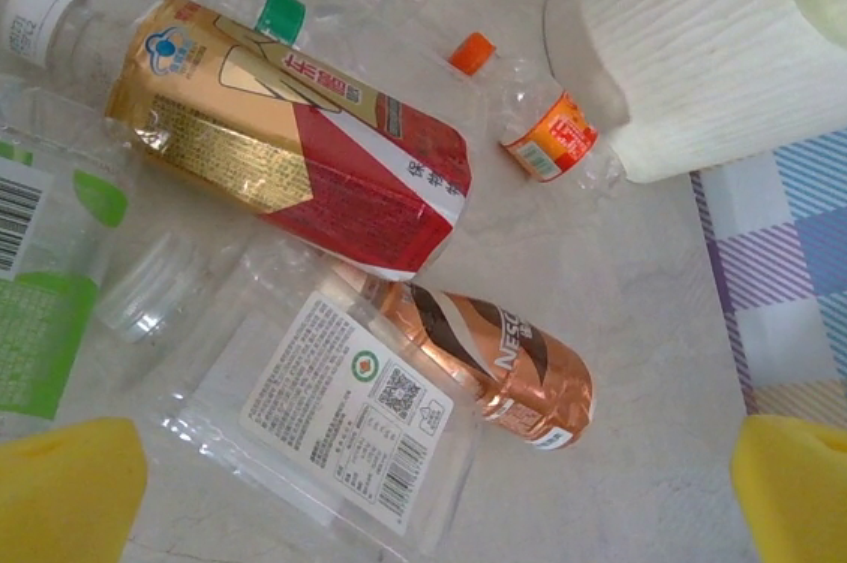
Between the red-and-gold bottle located at column 306, row 135 and the green-labelled bottle located at column 21, row 300, which would max() with key set to pixel x return, the red-and-gold bottle located at column 306, row 135 or the green-labelled bottle located at column 21, row 300? Answer: the red-and-gold bottle
To crop away whatever lies beyond the red-and-gold bottle located at column 306, row 135, on the side opposite the loose orange cap located at column 472, row 51, which edge of the image would you trim, left or right? Answer: left
Were the green-labelled bottle located at column 21, row 300 and the copper-coloured bottle located at column 493, row 360 swapped, would the camera then see the green-labelled bottle located at column 21, row 300 to the right or left of the copper-coloured bottle located at column 493, row 360? Answer: right
